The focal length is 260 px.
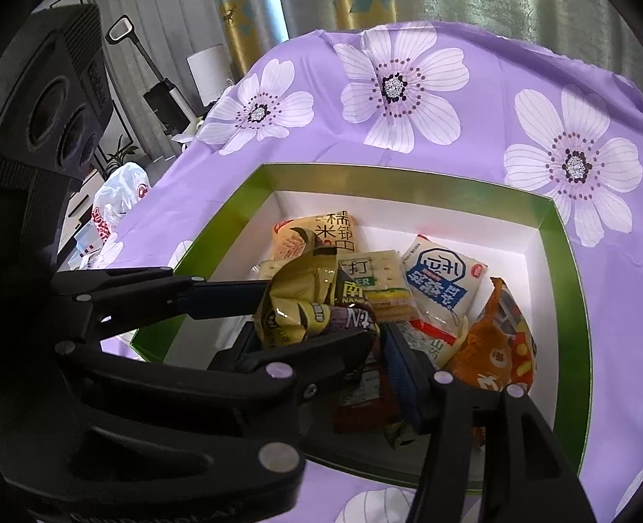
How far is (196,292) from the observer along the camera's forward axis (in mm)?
111

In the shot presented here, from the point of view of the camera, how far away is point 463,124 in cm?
29.2

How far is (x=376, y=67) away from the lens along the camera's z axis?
31.2cm

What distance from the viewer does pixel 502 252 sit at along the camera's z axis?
7.82 inches

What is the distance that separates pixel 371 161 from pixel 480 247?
0.190m

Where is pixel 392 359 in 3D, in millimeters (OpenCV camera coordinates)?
(28, 38, 93)

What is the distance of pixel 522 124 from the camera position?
0.759 feet

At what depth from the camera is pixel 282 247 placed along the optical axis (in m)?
0.215

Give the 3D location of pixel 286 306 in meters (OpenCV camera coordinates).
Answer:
(-0.013, 0.016, 0.093)

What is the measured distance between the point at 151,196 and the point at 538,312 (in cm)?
58.0

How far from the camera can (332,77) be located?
360mm

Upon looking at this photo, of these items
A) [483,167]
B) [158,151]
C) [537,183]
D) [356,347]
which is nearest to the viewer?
[356,347]

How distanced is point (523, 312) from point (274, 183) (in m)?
0.262

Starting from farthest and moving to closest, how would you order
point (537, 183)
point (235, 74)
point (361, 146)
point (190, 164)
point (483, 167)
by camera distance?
point (235, 74), point (190, 164), point (361, 146), point (483, 167), point (537, 183)

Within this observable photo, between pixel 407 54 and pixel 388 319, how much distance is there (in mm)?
386

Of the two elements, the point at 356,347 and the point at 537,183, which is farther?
the point at 537,183

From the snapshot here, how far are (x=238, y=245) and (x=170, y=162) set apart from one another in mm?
2004

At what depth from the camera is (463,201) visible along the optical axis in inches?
7.26

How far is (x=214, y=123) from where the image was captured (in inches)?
17.51

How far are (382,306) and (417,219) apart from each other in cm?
11.2

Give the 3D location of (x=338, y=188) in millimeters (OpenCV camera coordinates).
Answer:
(15, -66, 227)

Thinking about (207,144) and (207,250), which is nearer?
(207,250)

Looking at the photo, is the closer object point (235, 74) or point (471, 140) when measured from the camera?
point (471, 140)
